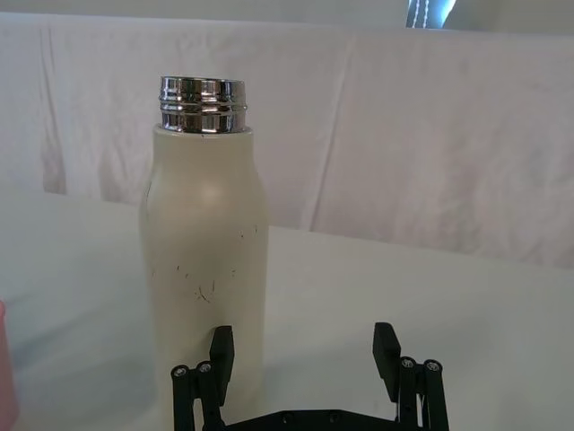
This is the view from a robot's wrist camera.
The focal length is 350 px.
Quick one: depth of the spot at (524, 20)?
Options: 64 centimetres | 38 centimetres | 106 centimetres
64 centimetres

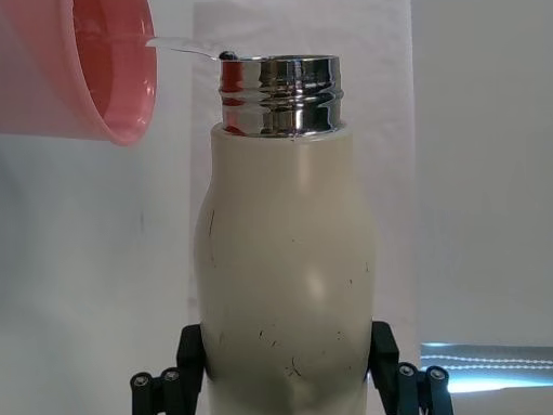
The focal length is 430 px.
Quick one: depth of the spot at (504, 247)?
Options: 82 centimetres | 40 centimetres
82 centimetres

